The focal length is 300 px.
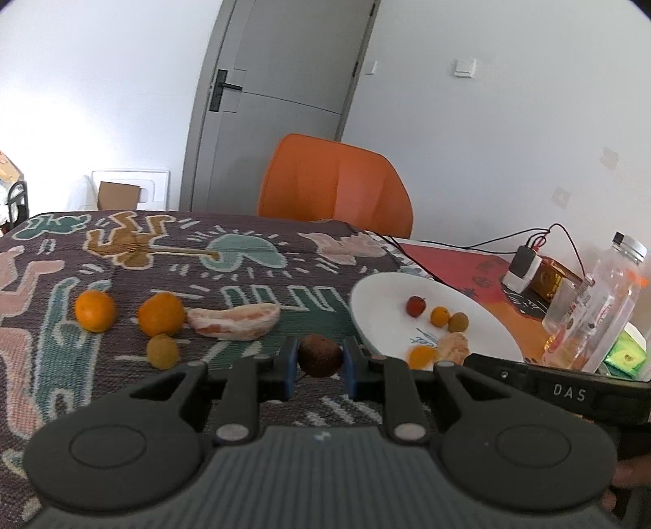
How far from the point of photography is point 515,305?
1.675ft

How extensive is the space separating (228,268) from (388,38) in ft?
5.341

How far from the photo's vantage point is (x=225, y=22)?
43.15 inches

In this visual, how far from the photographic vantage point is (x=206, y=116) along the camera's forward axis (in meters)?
1.350

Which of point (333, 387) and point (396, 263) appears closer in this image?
point (333, 387)

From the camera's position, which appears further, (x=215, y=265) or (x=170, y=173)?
(x=170, y=173)

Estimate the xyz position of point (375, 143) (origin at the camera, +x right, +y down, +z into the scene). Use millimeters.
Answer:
(272, -651, 1418)

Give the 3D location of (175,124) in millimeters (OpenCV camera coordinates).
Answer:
(-757, -765, 1303)

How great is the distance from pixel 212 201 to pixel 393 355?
1.567m

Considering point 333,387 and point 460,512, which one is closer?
point 460,512

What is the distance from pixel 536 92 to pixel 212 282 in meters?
1.038

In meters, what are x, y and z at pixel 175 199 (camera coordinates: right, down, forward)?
(-0.808, -0.399, 1.502)

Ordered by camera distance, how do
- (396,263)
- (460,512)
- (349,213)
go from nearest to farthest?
(460,512)
(396,263)
(349,213)

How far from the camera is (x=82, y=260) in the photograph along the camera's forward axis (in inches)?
10.74

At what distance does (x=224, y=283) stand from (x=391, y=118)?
51.89 inches

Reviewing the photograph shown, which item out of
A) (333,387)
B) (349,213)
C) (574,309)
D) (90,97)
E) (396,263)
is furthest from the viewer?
(90,97)

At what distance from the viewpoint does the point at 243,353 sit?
0.240 meters

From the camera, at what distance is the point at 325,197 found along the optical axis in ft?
2.710

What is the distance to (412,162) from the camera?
1.197m

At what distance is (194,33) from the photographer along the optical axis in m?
1.074

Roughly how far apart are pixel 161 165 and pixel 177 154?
0.346 feet

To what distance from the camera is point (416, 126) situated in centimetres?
115.8

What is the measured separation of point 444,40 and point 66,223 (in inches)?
56.58
